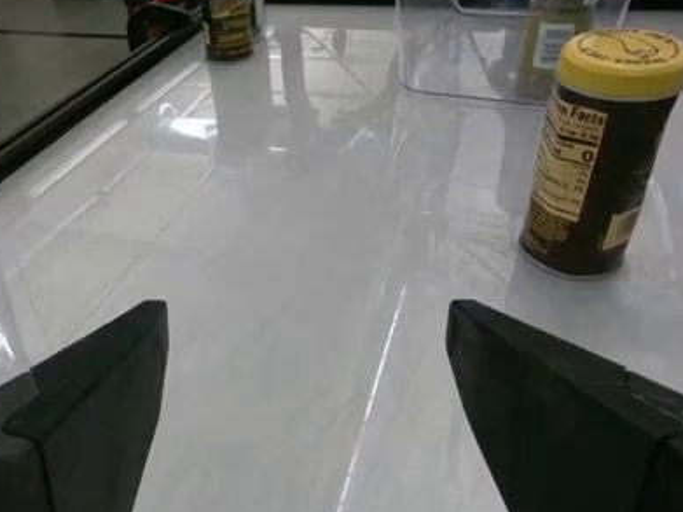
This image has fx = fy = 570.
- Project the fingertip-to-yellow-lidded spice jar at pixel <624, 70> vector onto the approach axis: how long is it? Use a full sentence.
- Moving straight along its axis, the tool tip reaches the level of the yellow-lidded spice jar at pixel <624, 70> after 12.9 centimetres.
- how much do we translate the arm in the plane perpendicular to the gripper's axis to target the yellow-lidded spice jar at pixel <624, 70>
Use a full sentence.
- To center the yellow-lidded spice jar at pixel <624, 70> on the tool axis, the gripper moves 13.2 centimetres to the right and 3.7 centimetres up.
